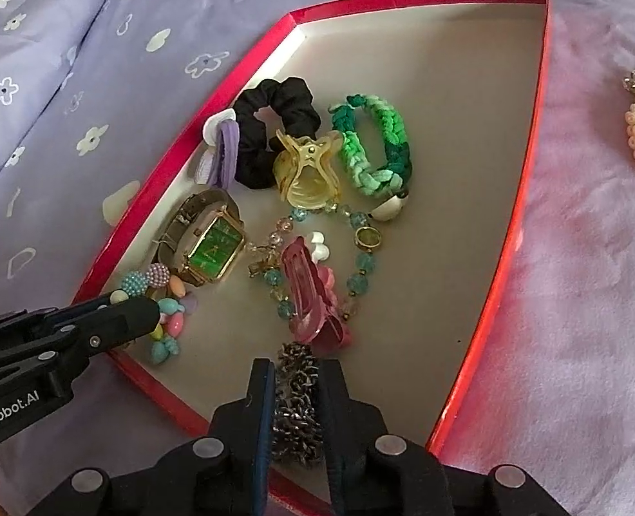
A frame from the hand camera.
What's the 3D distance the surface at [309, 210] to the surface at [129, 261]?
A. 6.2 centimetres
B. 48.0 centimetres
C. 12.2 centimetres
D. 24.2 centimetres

C.

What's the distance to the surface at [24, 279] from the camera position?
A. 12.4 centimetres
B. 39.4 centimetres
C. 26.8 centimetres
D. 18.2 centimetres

C.

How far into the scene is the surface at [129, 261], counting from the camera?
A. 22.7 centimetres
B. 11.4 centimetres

A.

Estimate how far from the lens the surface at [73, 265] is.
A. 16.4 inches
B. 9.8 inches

B.

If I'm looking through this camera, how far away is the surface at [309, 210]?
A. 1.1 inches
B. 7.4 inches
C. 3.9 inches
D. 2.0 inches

B.

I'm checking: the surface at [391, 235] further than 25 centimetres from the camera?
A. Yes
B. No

B.

